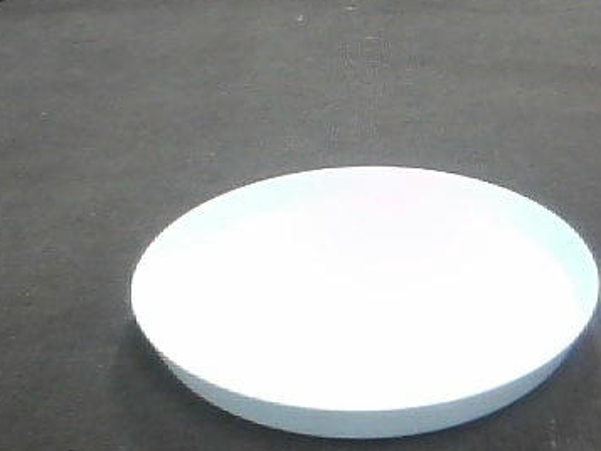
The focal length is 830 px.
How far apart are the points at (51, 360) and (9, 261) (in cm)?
9.2
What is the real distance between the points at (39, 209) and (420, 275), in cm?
21.2
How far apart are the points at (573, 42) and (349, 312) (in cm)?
45.6
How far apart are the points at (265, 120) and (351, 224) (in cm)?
17.3
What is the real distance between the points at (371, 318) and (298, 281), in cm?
4.4
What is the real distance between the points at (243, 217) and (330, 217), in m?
0.044
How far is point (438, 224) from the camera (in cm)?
40.6
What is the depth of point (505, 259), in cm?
37.1
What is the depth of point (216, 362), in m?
0.306
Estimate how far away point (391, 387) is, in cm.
29.0
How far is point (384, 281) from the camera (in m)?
0.353
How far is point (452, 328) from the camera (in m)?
0.320
